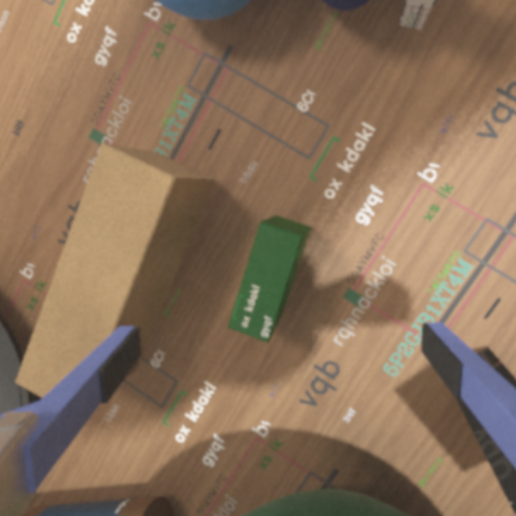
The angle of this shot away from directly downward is 17 deg.
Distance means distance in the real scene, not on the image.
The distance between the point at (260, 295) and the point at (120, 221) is 0.068 m.
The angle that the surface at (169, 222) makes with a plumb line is 0 deg.
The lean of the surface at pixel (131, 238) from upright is 90 deg.
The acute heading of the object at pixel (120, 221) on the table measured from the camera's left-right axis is 66 deg.
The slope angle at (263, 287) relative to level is 0 deg.
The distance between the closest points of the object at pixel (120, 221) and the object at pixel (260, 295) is 0.038 m.
